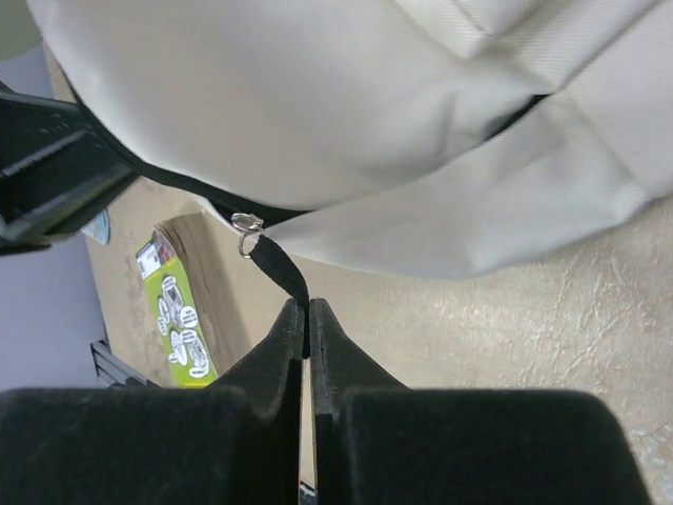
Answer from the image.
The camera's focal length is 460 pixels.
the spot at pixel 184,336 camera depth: 415 mm
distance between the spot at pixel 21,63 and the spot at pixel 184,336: 596 mm
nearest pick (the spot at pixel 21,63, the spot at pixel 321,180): the spot at pixel 321,180
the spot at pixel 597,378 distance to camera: 185 mm
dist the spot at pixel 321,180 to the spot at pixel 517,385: 130 mm
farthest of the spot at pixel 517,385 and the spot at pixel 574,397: the spot at pixel 517,385
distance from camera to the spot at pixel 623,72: 151 mm
